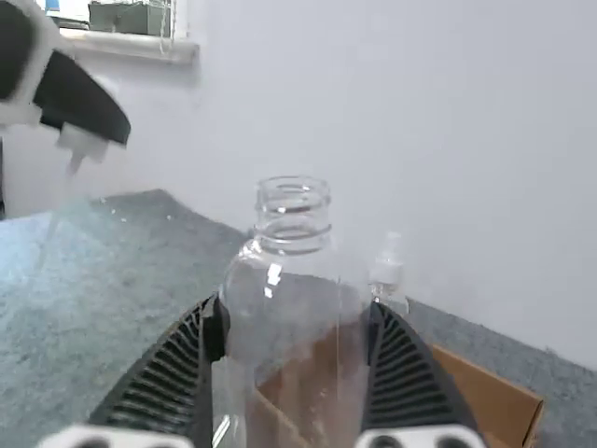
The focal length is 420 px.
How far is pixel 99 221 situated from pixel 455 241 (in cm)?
58.0

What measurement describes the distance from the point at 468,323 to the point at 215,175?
0.499m

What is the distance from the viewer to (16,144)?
3.935 ft

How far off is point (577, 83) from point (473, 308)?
0.296 metres

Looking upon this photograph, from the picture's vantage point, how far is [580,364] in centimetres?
49.4

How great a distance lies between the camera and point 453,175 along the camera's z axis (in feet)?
1.736

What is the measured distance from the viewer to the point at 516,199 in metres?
0.497

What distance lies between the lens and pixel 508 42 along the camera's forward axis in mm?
468

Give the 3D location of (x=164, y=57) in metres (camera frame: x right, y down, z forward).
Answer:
(-0.257, -0.302, 0.762)

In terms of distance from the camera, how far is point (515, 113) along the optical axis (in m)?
0.474

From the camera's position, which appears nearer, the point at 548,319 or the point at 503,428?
the point at 503,428

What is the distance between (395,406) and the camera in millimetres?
87

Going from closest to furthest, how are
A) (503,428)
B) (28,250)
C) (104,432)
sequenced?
(104,432)
(503,428)
(28,250)

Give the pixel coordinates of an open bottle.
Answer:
(291,281)

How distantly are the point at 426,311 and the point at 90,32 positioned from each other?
0.854m

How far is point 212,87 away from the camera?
73.6 centimetres

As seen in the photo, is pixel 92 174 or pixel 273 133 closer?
pixel 273 133

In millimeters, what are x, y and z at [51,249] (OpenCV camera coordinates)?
(-374, 36, 618)
